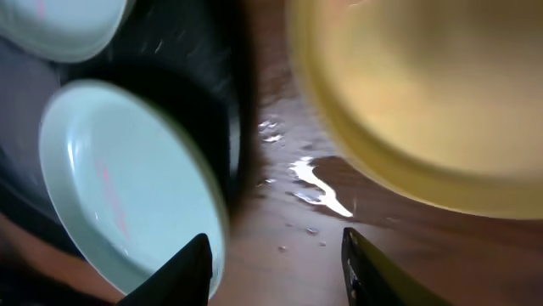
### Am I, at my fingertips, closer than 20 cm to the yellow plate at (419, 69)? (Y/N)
Y

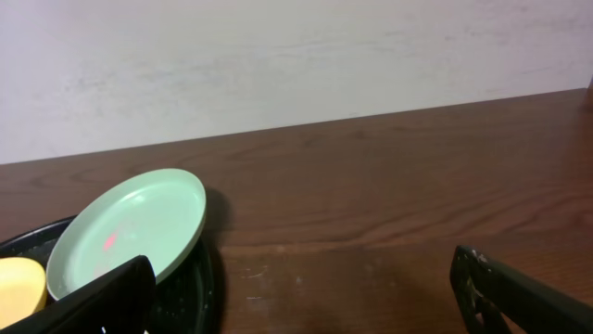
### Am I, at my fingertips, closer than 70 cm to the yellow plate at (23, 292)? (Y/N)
Y

